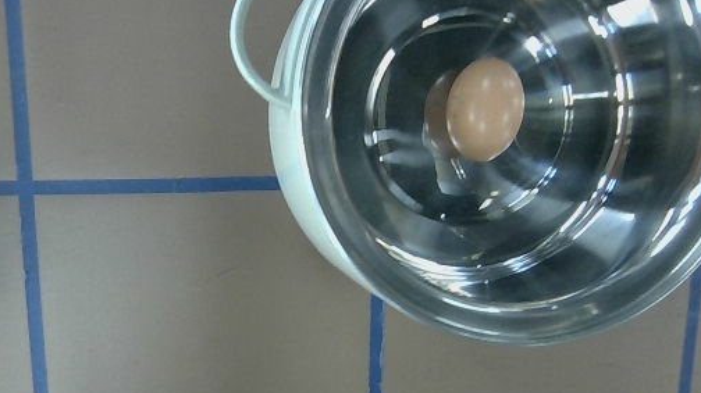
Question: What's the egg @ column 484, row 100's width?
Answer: I'd estimate 43 millimetres.

